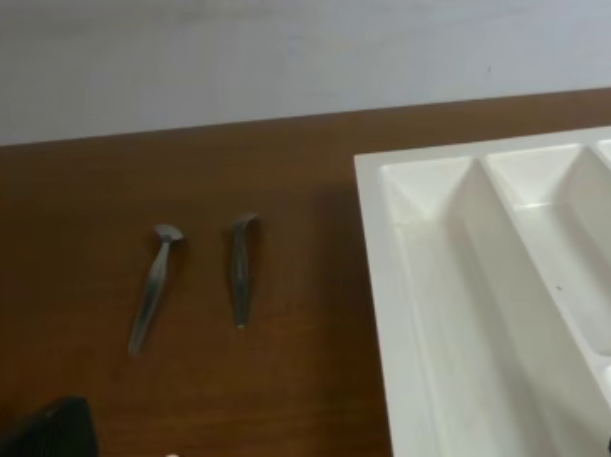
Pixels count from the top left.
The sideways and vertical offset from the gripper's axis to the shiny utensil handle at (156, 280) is 15 centimeters to the left and 14 centimeters down.
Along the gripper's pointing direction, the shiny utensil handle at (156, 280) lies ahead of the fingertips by 27 centimeters.
